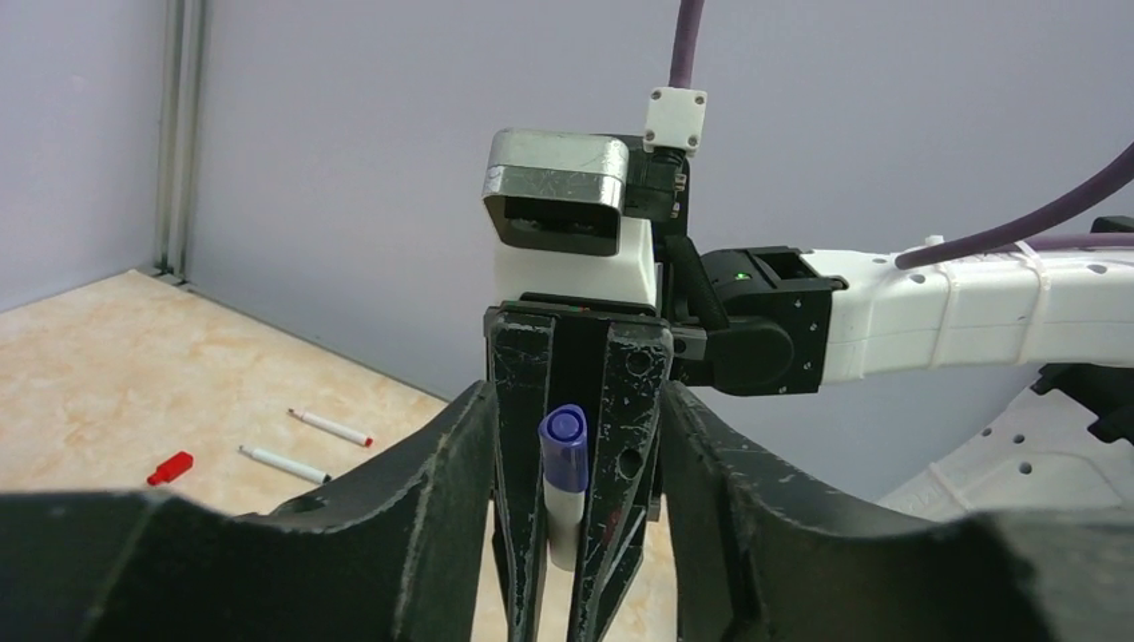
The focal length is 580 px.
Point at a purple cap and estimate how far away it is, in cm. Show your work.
Location: (564, 424)
Edge pixels: (541, 449), (587, 447)
Apparent size = √((587 − 541)² + (449 − 447)²) = 46 px
True size ≈ 1.2 cm
Distance from the camera = focal length × true size / apparent size = 580 × 1.2 / 46 = 15.1 cm
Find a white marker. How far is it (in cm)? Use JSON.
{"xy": [309, 417], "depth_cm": 56.9}
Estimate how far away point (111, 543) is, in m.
0.032
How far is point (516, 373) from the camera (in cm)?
19.2
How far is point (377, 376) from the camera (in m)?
0.673
